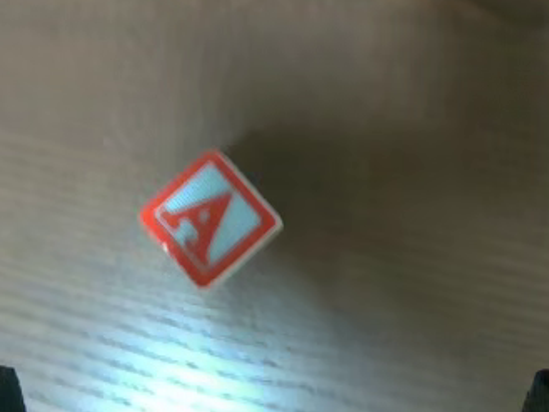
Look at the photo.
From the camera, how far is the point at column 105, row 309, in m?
0.184 metres

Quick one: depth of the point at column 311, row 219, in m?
0.181 metres

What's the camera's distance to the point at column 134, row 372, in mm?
182 millimetres

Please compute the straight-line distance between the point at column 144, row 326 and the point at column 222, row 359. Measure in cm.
2.9 centimetres

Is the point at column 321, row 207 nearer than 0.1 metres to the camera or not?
nope

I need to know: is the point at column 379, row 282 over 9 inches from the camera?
nope

